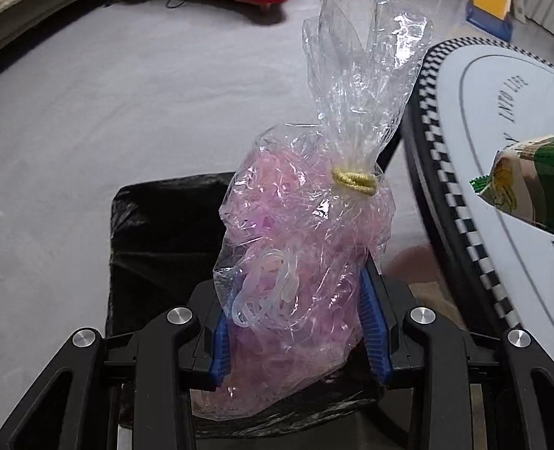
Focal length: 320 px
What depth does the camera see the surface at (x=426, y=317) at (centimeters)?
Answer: 7.5 centimeters
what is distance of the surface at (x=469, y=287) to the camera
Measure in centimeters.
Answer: 20.3 centimeters
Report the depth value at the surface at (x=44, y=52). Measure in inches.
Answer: 38.2 inches
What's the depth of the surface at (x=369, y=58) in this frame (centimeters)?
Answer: 9.0 centimeters
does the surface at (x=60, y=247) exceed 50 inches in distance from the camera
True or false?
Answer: false
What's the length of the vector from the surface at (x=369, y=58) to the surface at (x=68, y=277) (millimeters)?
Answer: 701 millimeters
